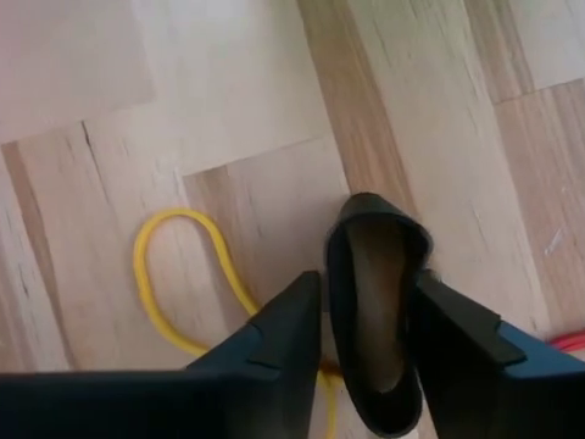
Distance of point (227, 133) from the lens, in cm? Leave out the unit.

10.8

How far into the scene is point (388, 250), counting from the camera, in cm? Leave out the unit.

10.4

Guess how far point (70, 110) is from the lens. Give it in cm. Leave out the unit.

11.2

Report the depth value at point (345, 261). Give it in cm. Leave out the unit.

10.3

